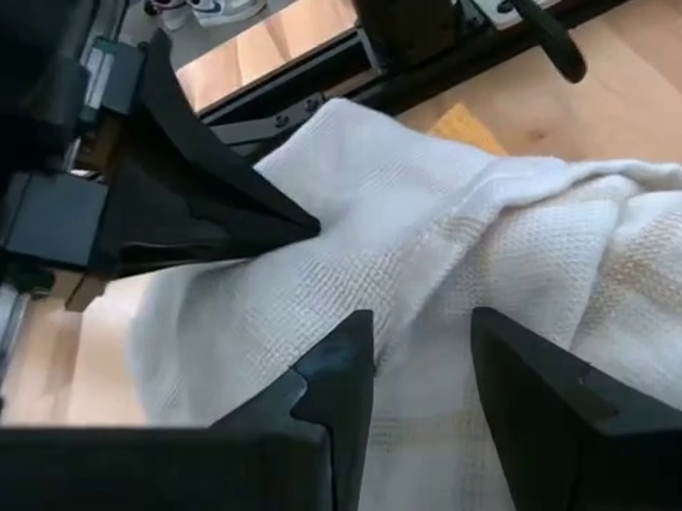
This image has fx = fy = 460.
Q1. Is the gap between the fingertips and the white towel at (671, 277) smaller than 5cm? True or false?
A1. False

